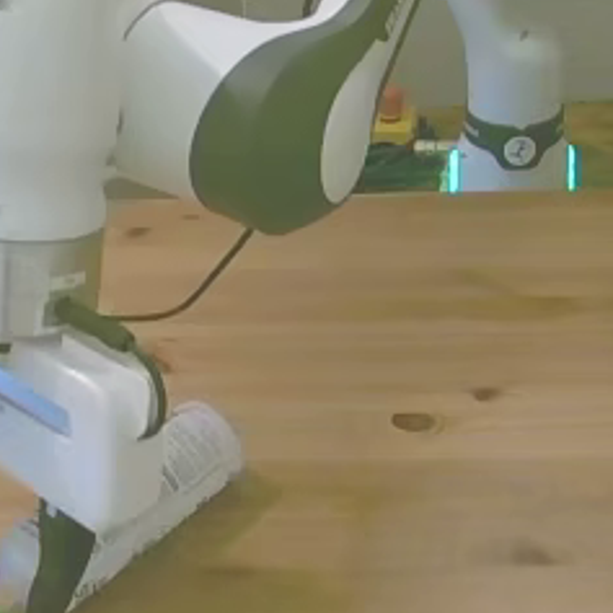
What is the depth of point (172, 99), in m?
0.47
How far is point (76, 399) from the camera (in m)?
0.44
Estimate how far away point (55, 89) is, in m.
0.42
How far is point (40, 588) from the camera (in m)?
0.51
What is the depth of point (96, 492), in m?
0.45
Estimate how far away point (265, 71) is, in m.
0.46
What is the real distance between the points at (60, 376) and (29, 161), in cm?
9.5
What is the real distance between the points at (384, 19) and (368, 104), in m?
0.05
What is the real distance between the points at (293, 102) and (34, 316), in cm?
15.2
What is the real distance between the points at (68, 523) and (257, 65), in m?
0.24
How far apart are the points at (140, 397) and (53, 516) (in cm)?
9.0
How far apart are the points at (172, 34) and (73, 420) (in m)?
0.19
